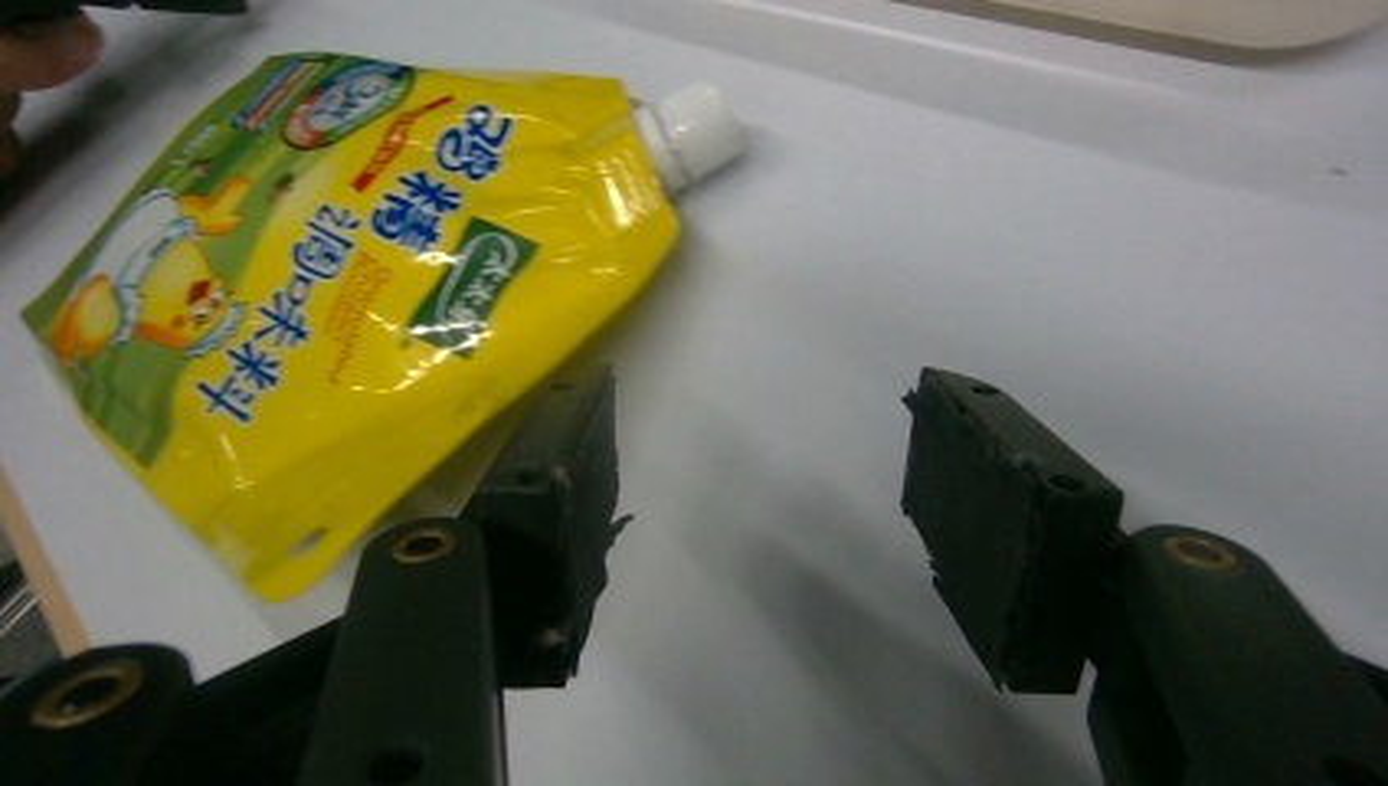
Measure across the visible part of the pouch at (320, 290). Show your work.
Real span: about 15.1 cm
Edges: (126, 462), (563, 76)
Span in the image = sqrt((563 - 126)^2 + (462 - 76)^2) = 583 px
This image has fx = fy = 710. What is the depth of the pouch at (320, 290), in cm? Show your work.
Distance from the camera = focal length * real span / span in the image = 710 * 15.1 / 583 = 18.4 cm
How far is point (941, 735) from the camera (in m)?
0.11
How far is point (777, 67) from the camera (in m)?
0.20
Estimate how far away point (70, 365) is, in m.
0.21
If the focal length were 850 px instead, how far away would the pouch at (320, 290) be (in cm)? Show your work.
Distance from the camera = focal length * real span / span in the image = 850 * 15.1 / 583 = 22.0 cm
